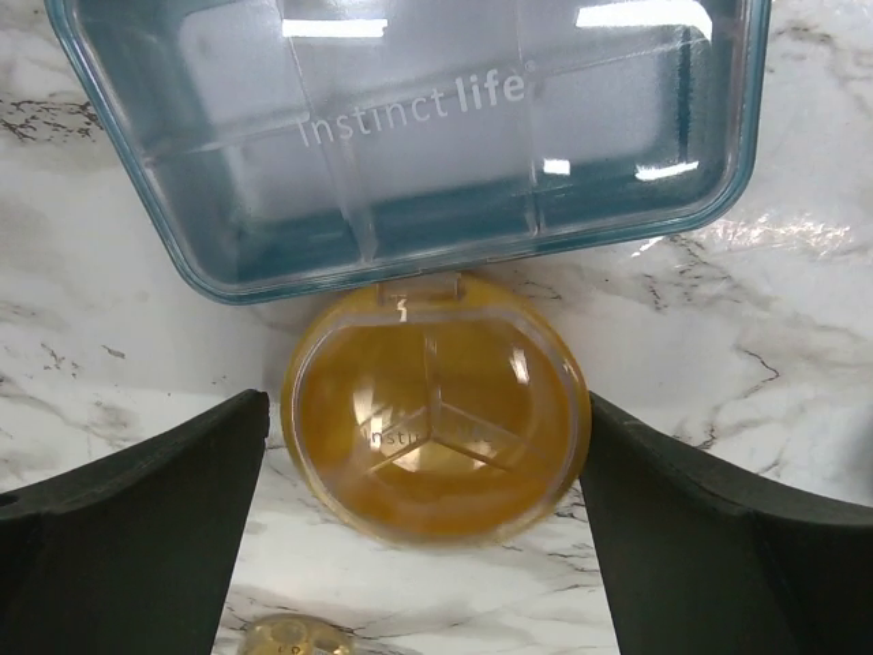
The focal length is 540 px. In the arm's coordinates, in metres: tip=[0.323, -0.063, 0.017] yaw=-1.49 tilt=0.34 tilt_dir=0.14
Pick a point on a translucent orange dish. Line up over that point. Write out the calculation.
Translucent orange dish: pixel (438, 408)
Spot straight below the gripper: (417, 401)
Gap right in the picture: about 0.006 m
Gap up in the picture: about 0.013 m
Picture right, in the arm's axes = (cos(yaw), sin(yaw)) = (cos(-1.49), sin(-1.49)) = (0.081, -0.997)
Picture up, in the arm's axes = (-sin(yaw), cos(yaw)) = (0.997, 0.081)
Move = gap right * picture right + gap up * picture up = 0.006 * (0.081, -0.997) + 0.013 * (0.997, 0.081) = (0.013, -0.005) m
New position = tip + move = (0.323, -0.063) + (0.013, -0.005) = (0.336, -0.068) m
Length of the move = sqrt(0.013^2 + (-0.005)^2) = 0.014 m
Lined up before the move (within 0.02 m)? 0.014 < 0.02, so yes
